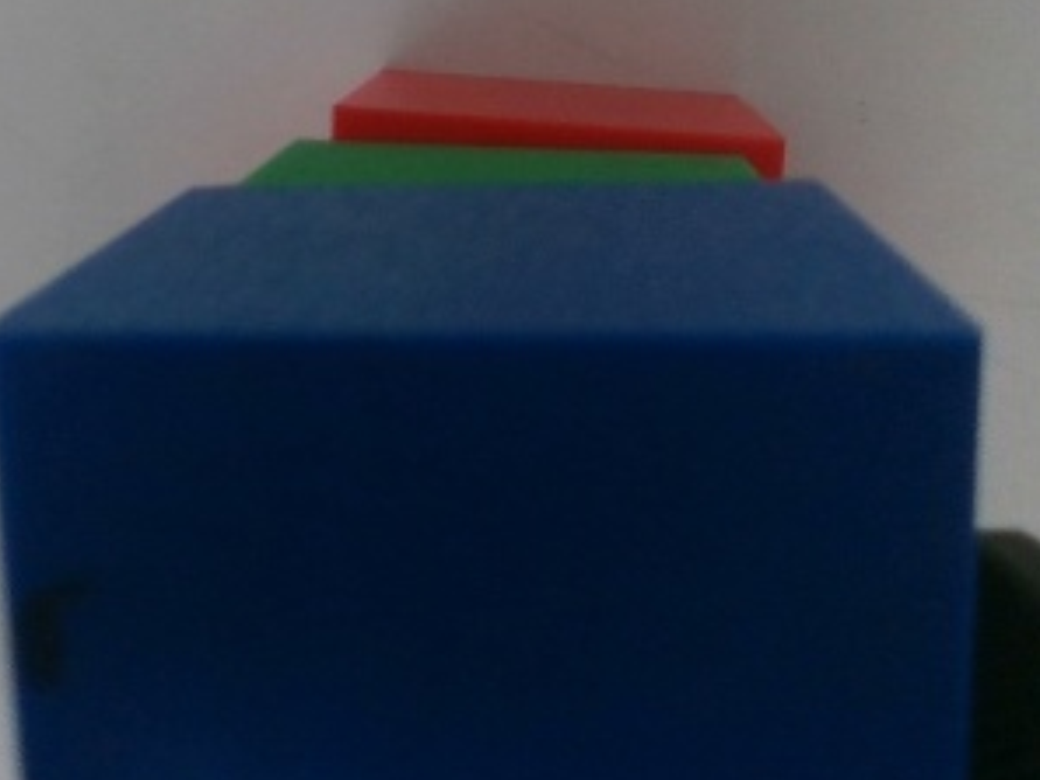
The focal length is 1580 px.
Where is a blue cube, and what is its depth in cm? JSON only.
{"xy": [488, 508], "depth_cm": 10.1}
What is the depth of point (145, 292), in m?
0.116
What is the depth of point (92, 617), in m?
0.104
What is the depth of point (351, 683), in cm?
10.3
